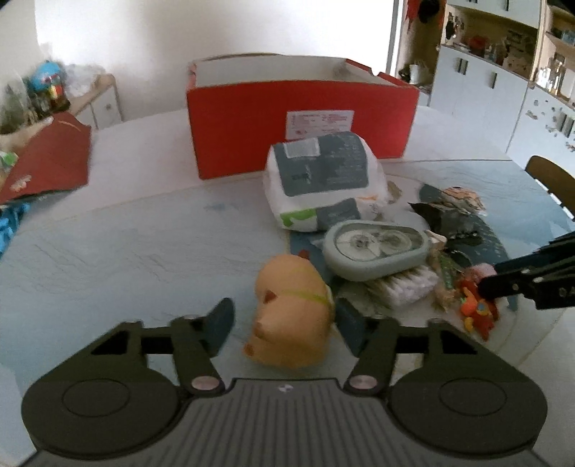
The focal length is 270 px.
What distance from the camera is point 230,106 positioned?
0.792ft

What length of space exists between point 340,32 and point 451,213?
1.182 meters

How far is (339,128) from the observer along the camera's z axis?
0.965ft

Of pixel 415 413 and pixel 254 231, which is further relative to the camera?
pixel 254 231

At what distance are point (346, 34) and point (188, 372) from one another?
136.7 centimetres

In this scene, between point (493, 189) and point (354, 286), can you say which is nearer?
point (354, 286)

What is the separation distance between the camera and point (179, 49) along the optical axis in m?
0.841

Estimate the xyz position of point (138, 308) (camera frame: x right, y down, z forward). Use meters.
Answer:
(-0.113, 0.054, 0.183)

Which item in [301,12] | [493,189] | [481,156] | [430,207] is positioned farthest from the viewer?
[301,12]

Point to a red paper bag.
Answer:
[50, 158]

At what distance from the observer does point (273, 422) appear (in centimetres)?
4.6

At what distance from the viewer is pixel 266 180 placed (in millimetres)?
232

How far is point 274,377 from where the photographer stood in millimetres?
154

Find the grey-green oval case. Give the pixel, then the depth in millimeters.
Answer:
[375,250], 186 millimeters

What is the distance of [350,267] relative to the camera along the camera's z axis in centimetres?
17.6

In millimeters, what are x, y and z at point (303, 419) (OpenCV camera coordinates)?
(4, 38, 47)

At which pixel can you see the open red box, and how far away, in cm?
[301, 115], 27.0 cm

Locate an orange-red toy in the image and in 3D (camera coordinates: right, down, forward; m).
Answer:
(477, 313), at (0.152, 0.058, 0.166)

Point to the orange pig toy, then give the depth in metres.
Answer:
(290,313), 0.134 metres

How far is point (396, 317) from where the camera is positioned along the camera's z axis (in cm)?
18.3

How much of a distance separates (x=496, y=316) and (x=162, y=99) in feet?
4.170

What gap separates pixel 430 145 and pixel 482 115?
2.025 metres
